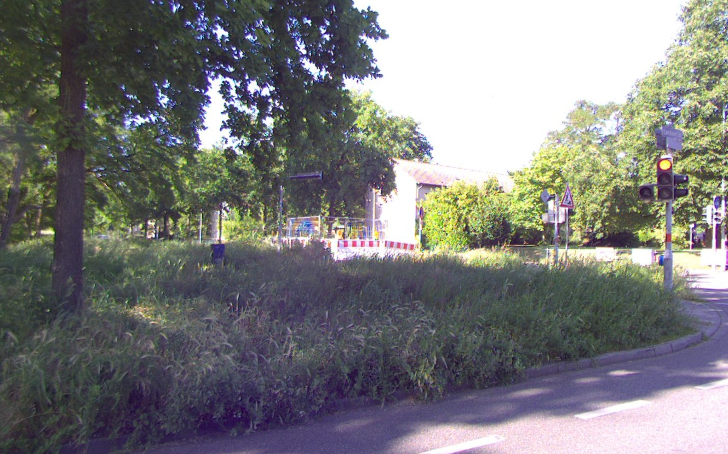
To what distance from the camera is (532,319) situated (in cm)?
647

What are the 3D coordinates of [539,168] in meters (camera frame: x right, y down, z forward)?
(13.56, -4.36, 41.87)

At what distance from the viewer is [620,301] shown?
785 centimetres

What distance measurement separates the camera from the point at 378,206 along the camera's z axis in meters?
63.2

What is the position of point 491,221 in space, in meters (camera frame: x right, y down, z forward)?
(10.71, -0.48, 45.49)

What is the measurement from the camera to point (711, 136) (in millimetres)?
28400

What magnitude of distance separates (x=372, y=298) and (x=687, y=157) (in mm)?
27599

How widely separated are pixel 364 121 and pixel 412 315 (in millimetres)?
25666

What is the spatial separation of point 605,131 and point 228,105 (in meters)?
56.2

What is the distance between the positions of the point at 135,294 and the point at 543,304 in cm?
550

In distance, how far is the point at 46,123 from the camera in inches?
209

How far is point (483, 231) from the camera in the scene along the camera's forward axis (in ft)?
152

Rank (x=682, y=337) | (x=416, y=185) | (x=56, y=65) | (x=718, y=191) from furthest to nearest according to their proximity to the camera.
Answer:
1. (x=416, y=185)
2. (x=718, y=191)
3. (x=682, y=337)
4. (x=56, y=65)

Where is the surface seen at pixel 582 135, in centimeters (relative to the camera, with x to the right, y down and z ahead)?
(2208, -888, 5513)

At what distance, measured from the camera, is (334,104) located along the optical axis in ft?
20.8

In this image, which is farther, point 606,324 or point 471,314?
point 606,324

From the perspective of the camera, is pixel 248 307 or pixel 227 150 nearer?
pixel 248 307

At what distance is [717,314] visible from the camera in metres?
10.9

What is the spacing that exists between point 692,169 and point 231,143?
29596 mm

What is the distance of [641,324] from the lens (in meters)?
7.80

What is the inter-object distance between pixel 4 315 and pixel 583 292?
729cm

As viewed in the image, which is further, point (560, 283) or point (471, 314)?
point (560, 283)

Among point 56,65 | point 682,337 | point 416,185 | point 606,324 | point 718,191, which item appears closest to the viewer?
point 56,65
